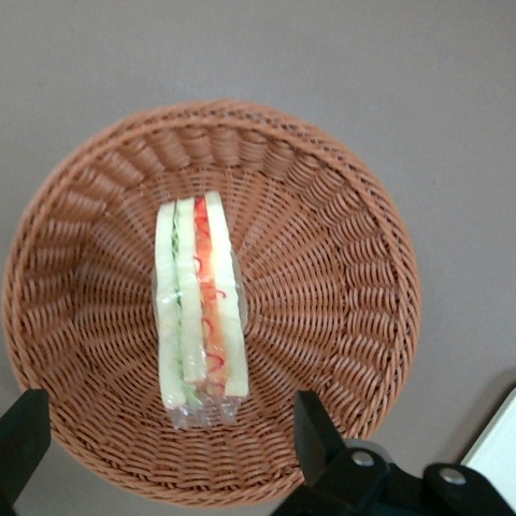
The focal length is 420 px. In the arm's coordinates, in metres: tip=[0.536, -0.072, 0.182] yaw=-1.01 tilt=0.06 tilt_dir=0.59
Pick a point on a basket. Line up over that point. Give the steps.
Basket: at (321, 242)
Going straight down, the gripper lands at: (183, 349)
Error right in the image ≈ 0.103 m
Error up in the image ≈ 0.051 m
Image right, in the arm's axes = (cos(yaw), sin(yaw)) = (cos(-1.01), sin(-1.01)) = (0.532, -0.847)
Image up, in the arm's axes = (-sin(yaw), cos(yaw)) = (0.847, 0.532)
Move = error right × image right + error up × image up = 0.103 × (0.532, -0.847) + 0.051 × (0.847, 0.532) = (0.098, -0.060) m
Goal = tip + move = (0.536, -0.072) + (0.098, -0.060) = (0.634, -0.132) m
Distance to move = √(0.098² + (-0.060)²) = 0.115 m
Lined up to begin with (within 0.02 m)? 0.115 ≥ 0.02, so no
